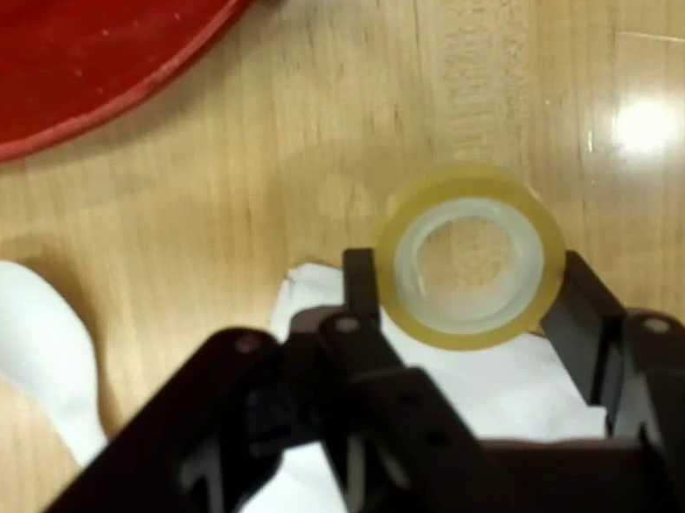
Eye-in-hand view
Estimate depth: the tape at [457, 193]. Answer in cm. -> 15.8 cm
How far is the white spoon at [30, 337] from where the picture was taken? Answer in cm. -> 20.3 cm
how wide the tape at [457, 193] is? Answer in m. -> 0.047 m
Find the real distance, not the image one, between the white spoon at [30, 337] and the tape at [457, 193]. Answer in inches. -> 5.6 in
